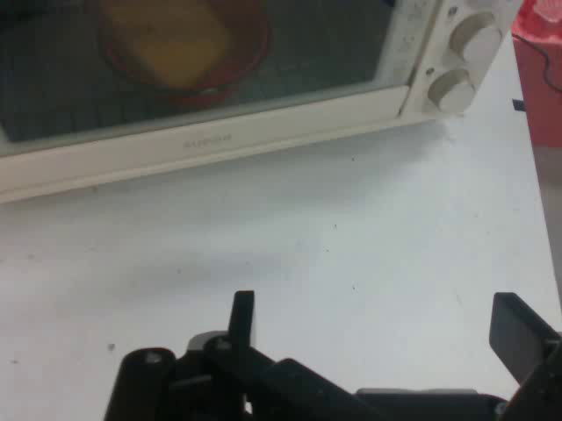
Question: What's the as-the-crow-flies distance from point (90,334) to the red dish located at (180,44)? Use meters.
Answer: 0.245

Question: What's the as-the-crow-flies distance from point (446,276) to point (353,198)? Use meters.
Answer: 0.113

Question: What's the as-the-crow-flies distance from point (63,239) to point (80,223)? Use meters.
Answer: 0.020

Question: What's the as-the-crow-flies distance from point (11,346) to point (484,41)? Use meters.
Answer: 0.461

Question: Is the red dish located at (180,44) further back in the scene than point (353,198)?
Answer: no

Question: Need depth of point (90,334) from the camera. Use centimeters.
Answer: 44.1

